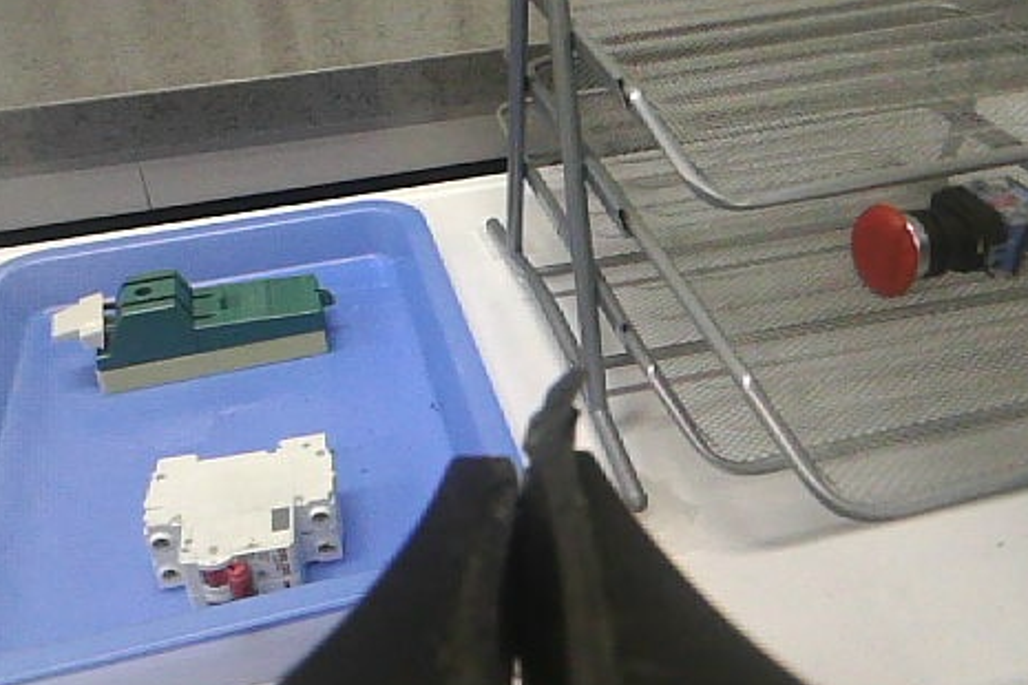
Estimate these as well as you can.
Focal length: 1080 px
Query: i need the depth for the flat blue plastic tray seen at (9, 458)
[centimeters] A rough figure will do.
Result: Approx. 53 cm.
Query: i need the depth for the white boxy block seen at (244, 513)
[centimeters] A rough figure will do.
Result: Approx. 44 cm.
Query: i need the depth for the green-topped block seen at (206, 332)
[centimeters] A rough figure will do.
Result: Approx. 57 cm.
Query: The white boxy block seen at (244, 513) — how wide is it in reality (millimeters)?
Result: Approx. 76 mm.
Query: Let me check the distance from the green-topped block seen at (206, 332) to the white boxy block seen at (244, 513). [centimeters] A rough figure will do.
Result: Approx. 16 cm.
